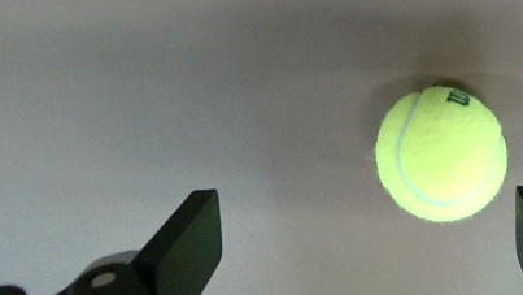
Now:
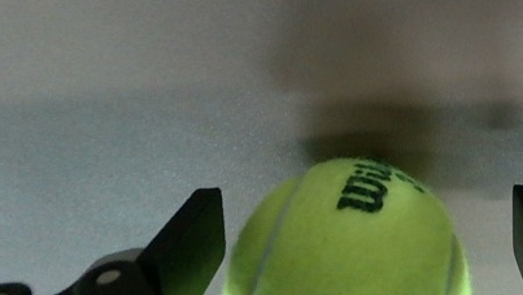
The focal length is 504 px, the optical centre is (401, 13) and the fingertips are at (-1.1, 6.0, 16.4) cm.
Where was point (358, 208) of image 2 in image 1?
[457, 102]
